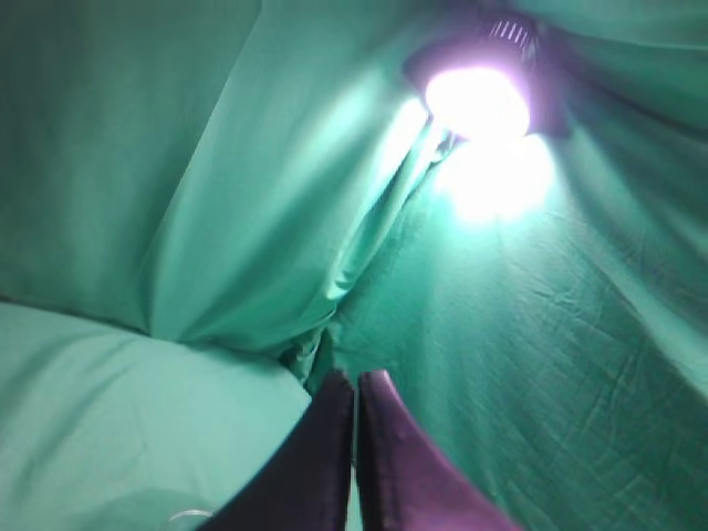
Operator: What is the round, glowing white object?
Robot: It is a lamp that is switched on.
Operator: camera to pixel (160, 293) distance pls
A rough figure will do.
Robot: roughly 89 cm
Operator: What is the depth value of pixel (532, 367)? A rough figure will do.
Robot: roughly 72 cm
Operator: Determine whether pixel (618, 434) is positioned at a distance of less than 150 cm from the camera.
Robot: yes
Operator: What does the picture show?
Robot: A robot's or hand-held gripper's dark jaws point into a space draped with green fabric and lit by a bright light.
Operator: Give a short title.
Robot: Gripper in a Green-Draped Space
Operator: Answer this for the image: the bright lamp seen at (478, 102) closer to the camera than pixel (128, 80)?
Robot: no
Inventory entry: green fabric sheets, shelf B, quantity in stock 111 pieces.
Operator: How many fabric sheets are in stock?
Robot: 111 pieces
